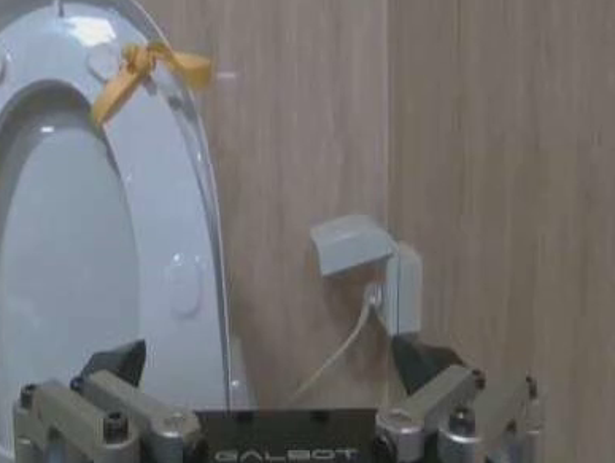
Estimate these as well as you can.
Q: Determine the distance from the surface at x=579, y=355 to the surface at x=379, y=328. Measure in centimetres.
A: It's about 47.4cm.
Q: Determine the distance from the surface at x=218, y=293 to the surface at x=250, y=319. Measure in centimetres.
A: It's about 40.5cm.
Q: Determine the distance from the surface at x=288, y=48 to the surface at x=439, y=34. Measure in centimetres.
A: It's about 27.3cm.
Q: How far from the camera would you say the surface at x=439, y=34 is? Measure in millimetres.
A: It's roughly 709mm from the lens.
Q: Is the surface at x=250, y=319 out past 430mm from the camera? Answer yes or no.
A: yes
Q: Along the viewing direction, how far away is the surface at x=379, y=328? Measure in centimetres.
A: 93.1cm or so.
